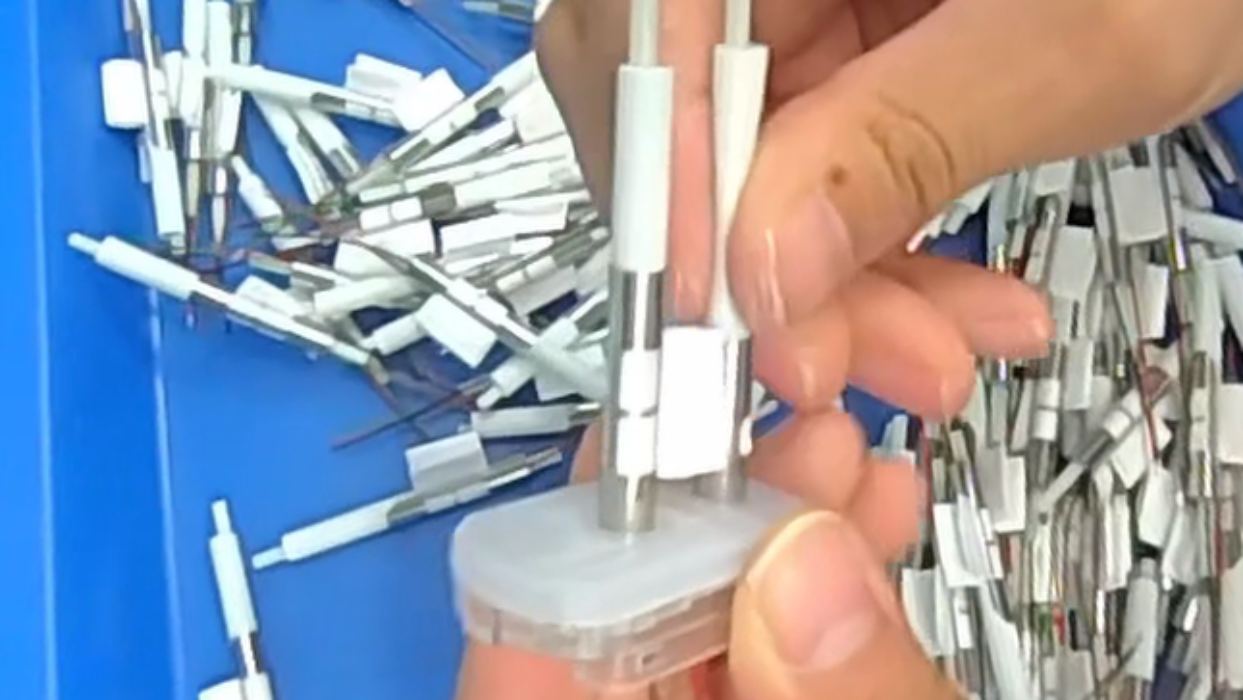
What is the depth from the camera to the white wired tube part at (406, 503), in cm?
25.8
